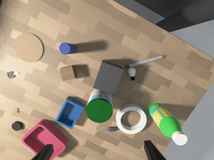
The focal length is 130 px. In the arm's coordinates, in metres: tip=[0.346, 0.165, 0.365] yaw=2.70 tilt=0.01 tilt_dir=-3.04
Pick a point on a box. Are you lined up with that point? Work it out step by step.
Box: pixel (108, 77)
Where the gripper would land: (104, 73)
Gap right in the image ≈ 0.011 m
Gap up in the image ≈ -0.011 m
Image right, in the arm's axes = (cos(yaw), sin(yaw)) = (cos(2.70), sin(2.70)) = (-0.904, 0.427)
Image up, in the arm's axes = (-sin(yaw), cos(yaw)) = (-0.427, -0.904)
Move = gap right × image right + gap up × image up = 0.011 × (-0.904, 0.427) + (-0.011) × (-0.427, -0.904) = (-0.005, 0.015) m
New position = tip + move = (0.346, 0.165) + (-0.005, 0.015) = (0.341, 0.180) m
Length of the move = √((-0.005)² + 0.015²) = 0.016 m
Lined up (within 0.02 m)? 0.016 < 0.02, so yes
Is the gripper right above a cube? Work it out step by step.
Cube: pixel (68, 72)
Where the gripper would land: (104, 73)
Gap right in the image ≈ -0.111 m
Gap up in the image ≈ 0.004 m
Image right, in the arm's axes = (cos(yaw), sin(yaw)) = (cos(2.70), sin(2.70)) = (-0.904, 0.427)
Image up, in the arm's axes = (-sin(yaw), cos(yaw)) = (-0.427, -0.904)
Move = gap right × image right + gap up × image up = -0.111 × (-0.904, 0.427) + 0.004 × (-0.427, -0.904) = (0.099, -0.051) m
New position = tip + move = (0.346, 0.165) + (0.099, -0.051) = (0.445, 0.114) m
Length of the move = √(0.099² + (-0.051)²) = 0.111 m
Lined up (within 0.02 m)? 0.111 ≥ 0.02, so no
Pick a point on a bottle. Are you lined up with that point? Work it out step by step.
Bottle: pixel (167, 123)
Where the gripper would land: (104, 73)
Gap right in the image ≈ 0.159 m
Gap up in the image ≈ -0.134 m
Image right, in the arm's axes = (cos(yaw), sin(yaw)) = (cos(2.70), sin(2.70)) = (-0.904, 0.427)
Image up, in the arm's axes = (-sin(yaw), cos(yaw)) = (-0.427, -0.904)
Move = gap right × image right + gap up × image up = 0.159 × (-0.904, 0.427) + (-0.134) × (-0.427, -0.904) = (-0.087, 0.189) m
New position = tip + move = (0.346, 0.165) + (-0.087, 0.189) = (0.259, 0.354) m
Length of the move = √((-0.087)² + 0.189²) = 0.208 m
Lined up (within 0.02 m)? 0.208 ≥ 0.02, so no
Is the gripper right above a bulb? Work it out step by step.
Bulb: pixel (132, 73)
Where the gripper would land: (104, 73)
Gap right in the image ≈ 0.085 m
Gap up in the image ≈ -0.012 m
Image right, in the arm's axes = (cos(yaw), sin(yaw)) = (cos(2.70), sin(2.70)) = (-0.904, 0.427)
Image up, in the arm's axes = (-sin(yaw), cos(yaw)) = (-0.427, -0.904)
Move = gap right × image right + gap up × image up = 0.085 × (-0.904, 0.427) + (-0.012) × (-0.427, -0.904) = (-0.072, 0.047) m
New position = tip + move = (0.346, 0.165) + (-0.072, 0.047) = (0.274, 0.212) m
Length of the move = √((-0.072)² + 0.047²) = 0.086 m
Lined up (within 0.02 m)? 0.086 ≥ 0.02, so no
